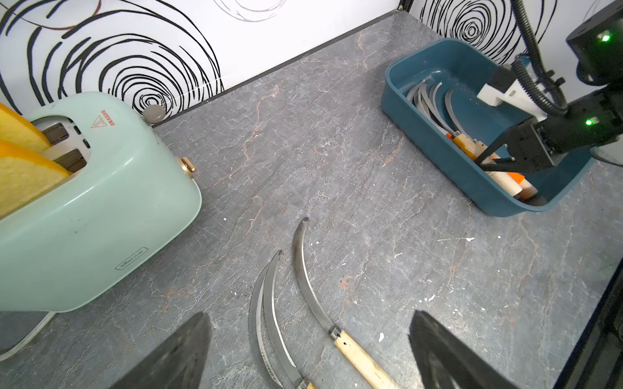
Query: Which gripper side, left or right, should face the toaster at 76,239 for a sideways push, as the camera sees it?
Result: Left
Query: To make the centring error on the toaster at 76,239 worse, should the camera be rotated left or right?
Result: Right
